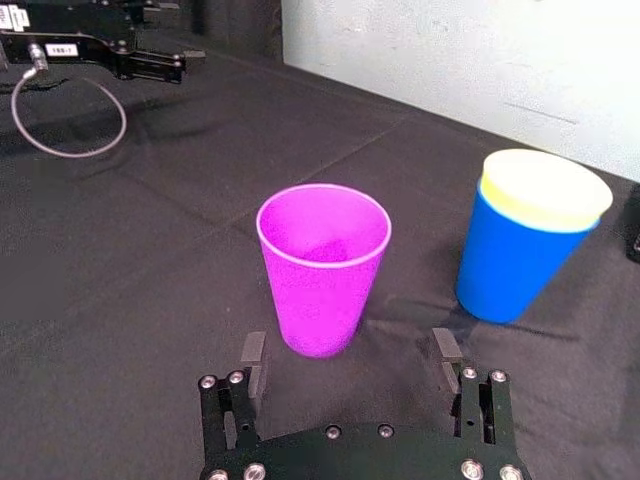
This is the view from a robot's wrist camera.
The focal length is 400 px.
Planning a pinch grasp on the purple cup: how wide is it? No need to be exact.
Answer:
2 inches
how long is the thing, the purple cup
No need to be exact.
Answer:
4 inches
Tell me the distance from the viewpoint to the purple cup. No need to be exact.
Answer:
9 inches
